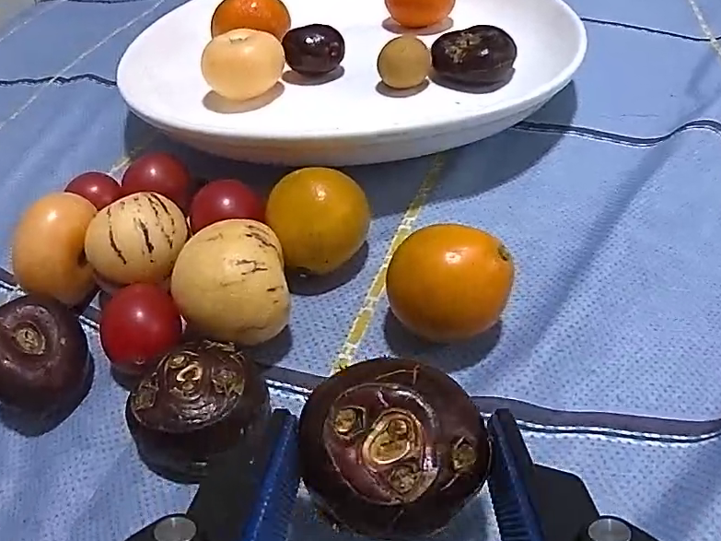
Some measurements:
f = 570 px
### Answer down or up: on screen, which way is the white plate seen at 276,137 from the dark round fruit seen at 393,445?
up

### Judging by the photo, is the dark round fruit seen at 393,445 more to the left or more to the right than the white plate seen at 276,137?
right

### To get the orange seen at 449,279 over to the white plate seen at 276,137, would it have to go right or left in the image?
left

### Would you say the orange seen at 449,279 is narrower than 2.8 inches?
yes

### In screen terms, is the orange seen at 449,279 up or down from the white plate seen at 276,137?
down

